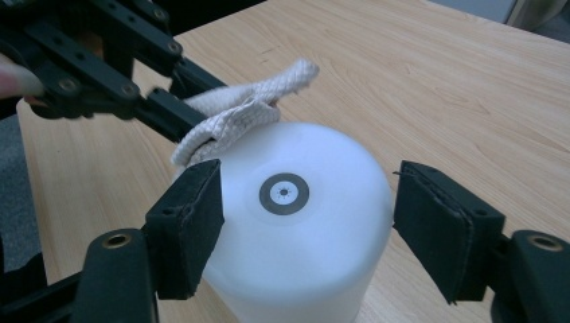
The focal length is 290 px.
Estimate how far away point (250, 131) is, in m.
0.126
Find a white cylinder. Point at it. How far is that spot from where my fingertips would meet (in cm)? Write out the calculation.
Where the fingertips would meet: pixel (307, 178), depth ≈ 11.2 cm
White cylinder: pixel (293, 260), depth ≈ 8.0 cm
Forward = object depth − fingertip depth = 8.0 − 11.2 = -3.2 cm
Right of the fingertips ≈ -0.6 cm
Down from the fingertips ≈ 2.0 cm
Total distance = √(forward² + right² + down²) = √((-3.2)² + (-0.6)² + 2.0²) = 3.8 cm
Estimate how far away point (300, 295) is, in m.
0.075
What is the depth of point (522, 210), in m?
0.227
